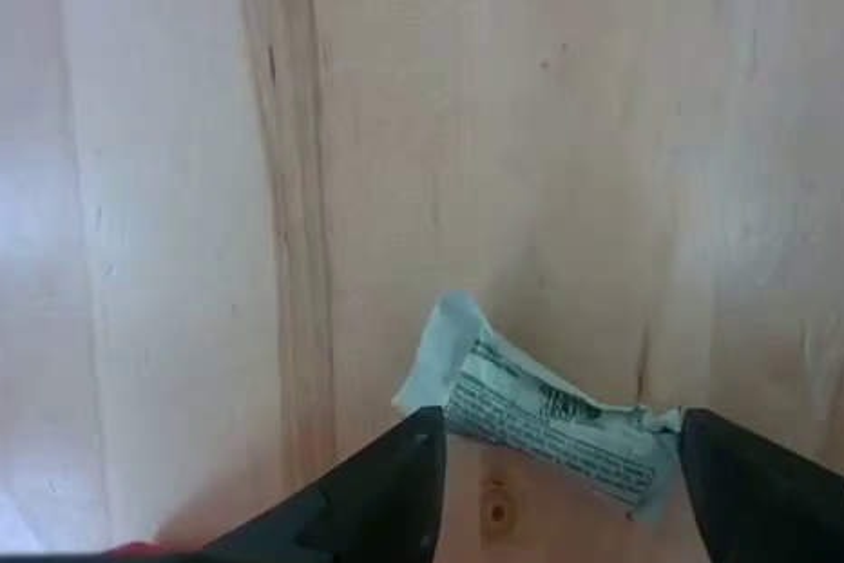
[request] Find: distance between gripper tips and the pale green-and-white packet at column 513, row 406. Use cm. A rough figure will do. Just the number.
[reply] 1
